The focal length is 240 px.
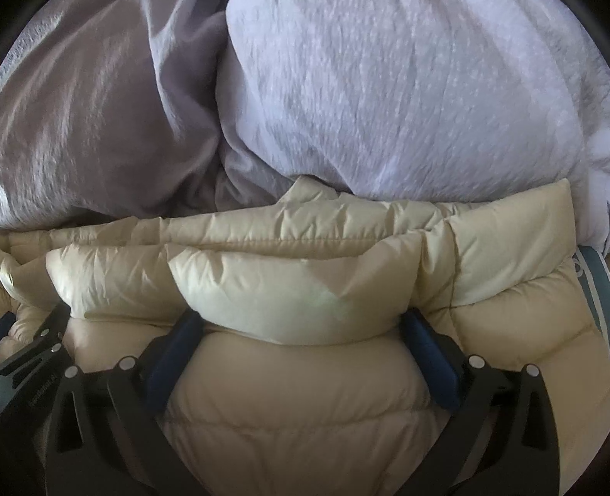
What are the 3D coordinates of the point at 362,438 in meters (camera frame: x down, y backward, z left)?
(0.064, -0.059, -0.020)

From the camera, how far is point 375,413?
6.7cm

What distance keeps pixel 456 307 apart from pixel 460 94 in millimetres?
97

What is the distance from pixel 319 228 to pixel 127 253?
0.310ft

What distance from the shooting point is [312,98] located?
7.8cm

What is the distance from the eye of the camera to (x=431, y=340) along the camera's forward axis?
0.079 metres

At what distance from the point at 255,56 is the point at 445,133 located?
0.267 ft

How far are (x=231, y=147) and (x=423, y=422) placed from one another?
0.157m

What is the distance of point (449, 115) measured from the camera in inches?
2.58

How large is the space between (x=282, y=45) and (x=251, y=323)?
0.108 m

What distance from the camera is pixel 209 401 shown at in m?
0.068

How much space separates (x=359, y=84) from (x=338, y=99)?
0.034 feet

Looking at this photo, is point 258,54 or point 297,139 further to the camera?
point 297,139

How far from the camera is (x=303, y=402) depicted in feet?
0.232

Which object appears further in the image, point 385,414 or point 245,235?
point 245,235

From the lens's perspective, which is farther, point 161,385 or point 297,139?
point 297,139

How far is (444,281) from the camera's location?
94mm

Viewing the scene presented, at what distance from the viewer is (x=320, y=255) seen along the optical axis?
100mm

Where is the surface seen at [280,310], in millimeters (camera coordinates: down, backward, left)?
(23, -85, 9)

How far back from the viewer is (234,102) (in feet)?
0.321

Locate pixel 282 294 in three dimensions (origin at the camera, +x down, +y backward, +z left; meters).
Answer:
(0.017, -0.084, 0.008)
